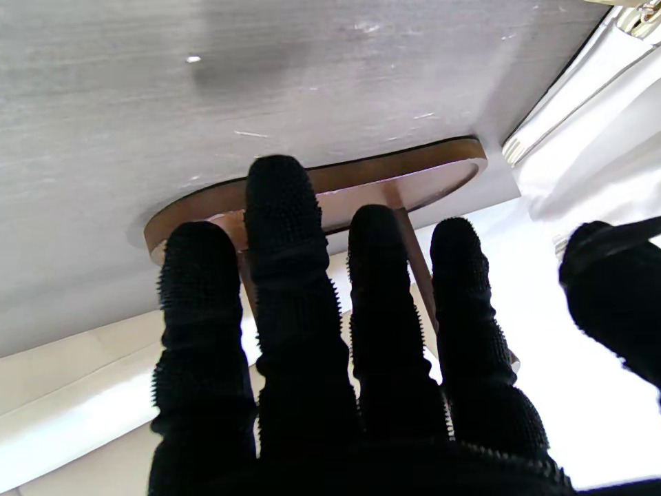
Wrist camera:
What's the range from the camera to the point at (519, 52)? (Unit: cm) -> 15.6 cm
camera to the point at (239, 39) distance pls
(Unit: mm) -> 107 mm
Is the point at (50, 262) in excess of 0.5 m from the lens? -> no
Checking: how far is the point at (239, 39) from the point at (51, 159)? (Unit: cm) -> 7.7 cm
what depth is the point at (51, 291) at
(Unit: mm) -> 272 mm
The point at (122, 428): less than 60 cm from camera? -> yes
